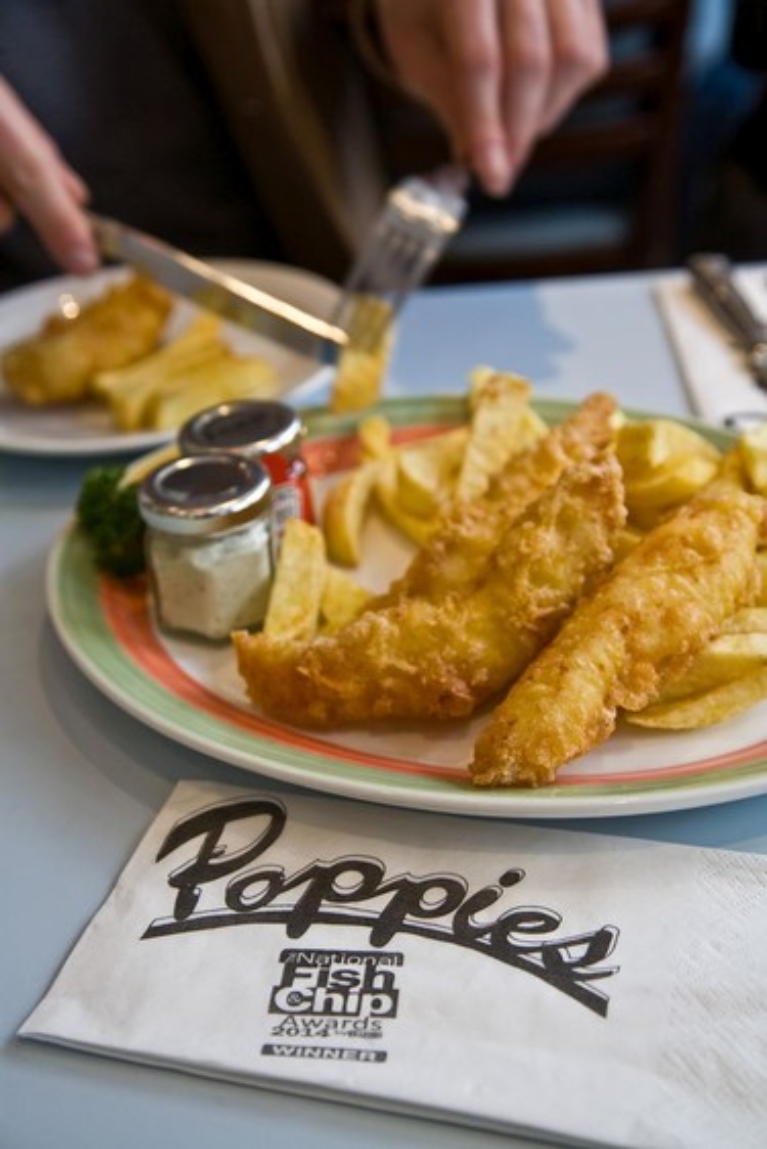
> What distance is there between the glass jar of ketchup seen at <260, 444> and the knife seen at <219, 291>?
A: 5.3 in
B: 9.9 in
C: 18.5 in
A
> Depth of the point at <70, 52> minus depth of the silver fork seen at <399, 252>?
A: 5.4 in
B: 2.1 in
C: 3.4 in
A
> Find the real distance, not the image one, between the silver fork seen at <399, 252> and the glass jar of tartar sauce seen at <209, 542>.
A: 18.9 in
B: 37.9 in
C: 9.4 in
C
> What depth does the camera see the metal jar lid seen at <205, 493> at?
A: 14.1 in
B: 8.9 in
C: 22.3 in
C
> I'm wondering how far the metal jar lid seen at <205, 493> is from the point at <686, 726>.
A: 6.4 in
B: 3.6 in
A
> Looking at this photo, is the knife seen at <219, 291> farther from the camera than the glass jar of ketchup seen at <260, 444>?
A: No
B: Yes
B
